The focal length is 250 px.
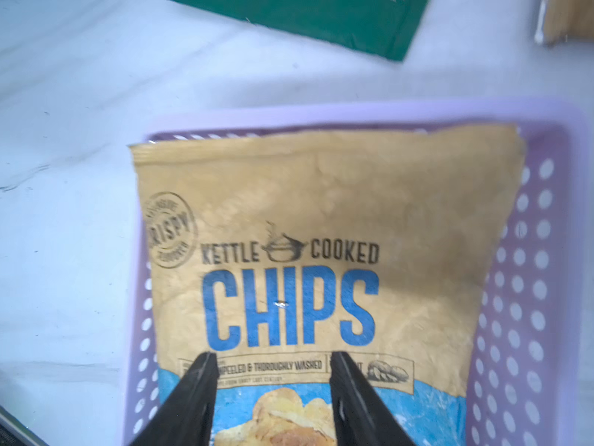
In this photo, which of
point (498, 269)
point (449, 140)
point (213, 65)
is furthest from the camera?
point (213, 65)

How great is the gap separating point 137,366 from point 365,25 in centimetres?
31.7

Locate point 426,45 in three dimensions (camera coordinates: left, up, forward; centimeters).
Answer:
(-10.4, 13.5, 21.6)

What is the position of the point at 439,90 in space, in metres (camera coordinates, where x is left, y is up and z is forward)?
(-0.113, 0.099, 0.213)

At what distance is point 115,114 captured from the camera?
267 millimetres

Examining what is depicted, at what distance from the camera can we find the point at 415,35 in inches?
8.54

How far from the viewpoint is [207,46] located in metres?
0.25

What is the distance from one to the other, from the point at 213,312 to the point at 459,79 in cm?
24.8

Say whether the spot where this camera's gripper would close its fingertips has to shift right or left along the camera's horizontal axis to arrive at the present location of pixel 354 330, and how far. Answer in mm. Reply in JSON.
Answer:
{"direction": "right", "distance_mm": 44}

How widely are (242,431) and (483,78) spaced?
298 millimetres

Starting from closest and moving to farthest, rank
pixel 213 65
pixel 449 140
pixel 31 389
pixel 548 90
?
pixel 449 140 < pixel 548 90 < pixel 213 65 < pixel 31 389

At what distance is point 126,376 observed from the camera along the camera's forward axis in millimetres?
171

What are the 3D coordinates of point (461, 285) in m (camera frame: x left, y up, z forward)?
(-0.096, -0.035, 0.157)

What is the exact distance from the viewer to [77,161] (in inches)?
10.82

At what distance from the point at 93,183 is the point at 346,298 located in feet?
0.99

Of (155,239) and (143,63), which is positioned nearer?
(155,239)

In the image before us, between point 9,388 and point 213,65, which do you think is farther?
point 9,388

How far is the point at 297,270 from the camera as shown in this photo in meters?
0.15

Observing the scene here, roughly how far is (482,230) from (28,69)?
518 mm

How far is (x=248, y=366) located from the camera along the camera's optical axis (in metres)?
0.16

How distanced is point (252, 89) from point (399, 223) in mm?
182

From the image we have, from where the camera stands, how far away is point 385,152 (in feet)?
0.47

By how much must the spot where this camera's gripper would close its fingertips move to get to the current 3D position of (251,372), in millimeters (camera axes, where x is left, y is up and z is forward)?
(21, -39, 63)

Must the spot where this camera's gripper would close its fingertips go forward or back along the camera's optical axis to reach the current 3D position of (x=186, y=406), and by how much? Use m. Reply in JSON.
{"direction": "back", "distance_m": 0.031}

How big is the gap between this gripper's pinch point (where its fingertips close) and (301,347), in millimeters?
69

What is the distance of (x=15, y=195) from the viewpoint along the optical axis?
0.29m

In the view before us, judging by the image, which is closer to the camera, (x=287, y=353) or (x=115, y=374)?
(x=287, y=353)
